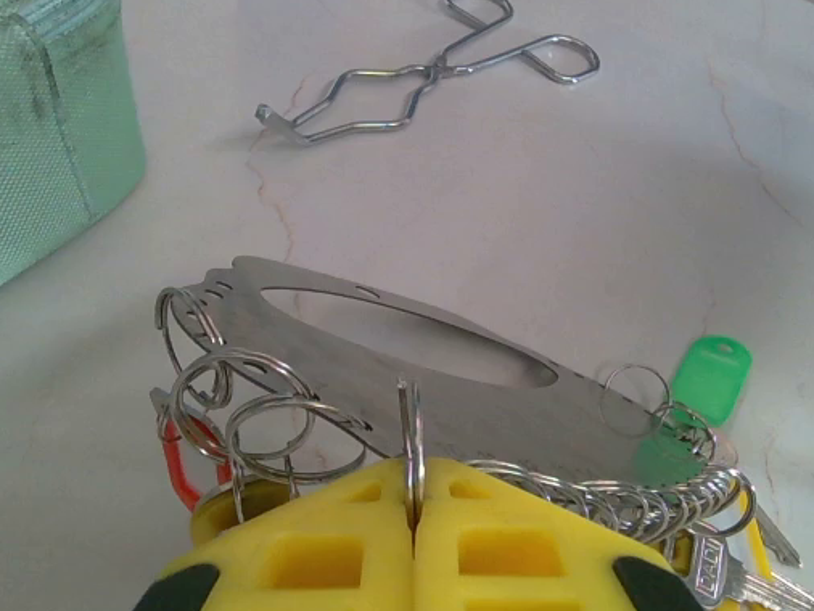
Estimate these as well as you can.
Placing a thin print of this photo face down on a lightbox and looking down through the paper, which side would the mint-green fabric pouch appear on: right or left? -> Right
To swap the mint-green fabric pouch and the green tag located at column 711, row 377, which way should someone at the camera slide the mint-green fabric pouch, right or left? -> Right
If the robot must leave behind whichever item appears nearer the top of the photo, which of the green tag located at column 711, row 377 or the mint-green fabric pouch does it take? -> The green tag
